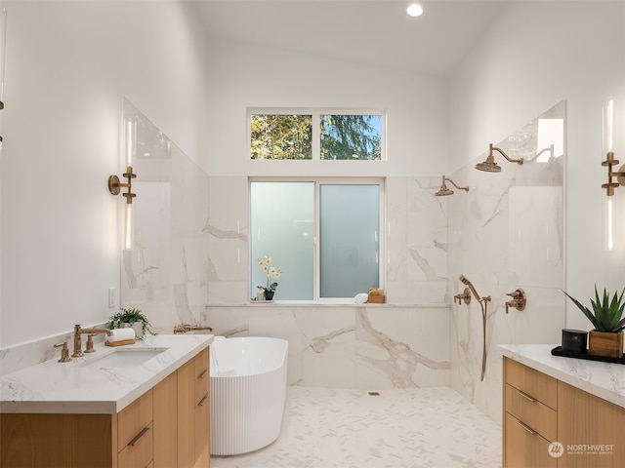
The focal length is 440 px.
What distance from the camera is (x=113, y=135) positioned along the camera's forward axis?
230 cm

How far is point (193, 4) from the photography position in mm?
3809

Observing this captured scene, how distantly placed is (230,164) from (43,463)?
3.54m

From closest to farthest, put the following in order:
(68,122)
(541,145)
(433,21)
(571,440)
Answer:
(571,440)
(68,122)
(541,145)
(433,21)

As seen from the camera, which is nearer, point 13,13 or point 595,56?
point 13,13

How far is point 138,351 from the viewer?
1.99 meters

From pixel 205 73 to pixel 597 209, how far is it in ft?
11.8

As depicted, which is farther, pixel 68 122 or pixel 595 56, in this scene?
pixel 595 56

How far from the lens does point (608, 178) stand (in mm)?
2008

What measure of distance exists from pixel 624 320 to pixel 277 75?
12.3 feet

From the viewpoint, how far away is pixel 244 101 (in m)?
4.48

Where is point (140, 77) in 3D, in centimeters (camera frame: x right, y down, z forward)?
(-106, -97, 268)

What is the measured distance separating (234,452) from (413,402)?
1.79 metres

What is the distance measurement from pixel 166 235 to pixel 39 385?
1.83 m

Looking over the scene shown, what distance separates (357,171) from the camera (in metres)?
4.50

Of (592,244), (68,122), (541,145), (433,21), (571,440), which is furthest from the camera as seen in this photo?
(433,21)

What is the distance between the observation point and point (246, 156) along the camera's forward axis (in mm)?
4484

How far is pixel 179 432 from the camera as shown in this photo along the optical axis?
6.07 feet

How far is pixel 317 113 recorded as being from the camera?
15.1ft

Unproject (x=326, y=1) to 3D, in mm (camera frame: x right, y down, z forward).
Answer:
(114, -1879, 3516)

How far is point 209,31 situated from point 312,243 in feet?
7.78

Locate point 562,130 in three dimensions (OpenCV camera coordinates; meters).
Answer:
(1.44, -0.60, 2.50)

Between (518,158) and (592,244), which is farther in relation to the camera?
(518,158)
